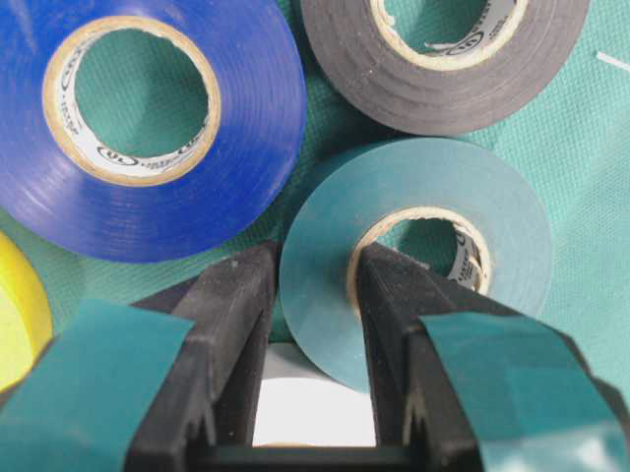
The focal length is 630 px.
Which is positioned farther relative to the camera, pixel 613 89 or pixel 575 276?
pixel 575 276

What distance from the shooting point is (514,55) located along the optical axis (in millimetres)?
150

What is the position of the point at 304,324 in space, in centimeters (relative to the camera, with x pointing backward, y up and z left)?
(-15.6, -2.3, 0.0)

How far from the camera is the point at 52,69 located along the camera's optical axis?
0.449 feet

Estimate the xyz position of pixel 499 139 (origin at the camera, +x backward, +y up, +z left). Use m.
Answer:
(-0.176, 0.026, -0.055)

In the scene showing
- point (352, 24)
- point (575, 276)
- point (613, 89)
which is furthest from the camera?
point (575, 276)

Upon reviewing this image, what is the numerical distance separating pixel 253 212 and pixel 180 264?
3.5cm

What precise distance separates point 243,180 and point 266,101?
0.063ft

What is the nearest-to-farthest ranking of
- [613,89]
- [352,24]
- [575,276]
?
1. [352,24]
2. [613,89]
3. [575,276]

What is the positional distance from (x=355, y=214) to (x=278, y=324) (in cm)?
5.3

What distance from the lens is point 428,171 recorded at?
14.6cm

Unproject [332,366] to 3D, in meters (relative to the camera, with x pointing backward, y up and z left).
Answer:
(-0.160, -0.034, -0.007)

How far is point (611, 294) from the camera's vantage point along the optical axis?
0.679 feet

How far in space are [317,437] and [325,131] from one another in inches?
3.33

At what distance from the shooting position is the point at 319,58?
5.64 inches

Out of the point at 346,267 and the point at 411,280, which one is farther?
the point at 346,267

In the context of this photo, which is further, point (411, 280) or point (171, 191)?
point (171, 191)

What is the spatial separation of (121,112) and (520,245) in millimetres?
105

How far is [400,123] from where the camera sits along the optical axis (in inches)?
5.95

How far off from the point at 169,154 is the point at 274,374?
64mm

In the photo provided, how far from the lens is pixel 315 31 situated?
0.141m

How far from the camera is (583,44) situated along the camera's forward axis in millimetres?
171

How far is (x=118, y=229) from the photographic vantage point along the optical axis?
149mm
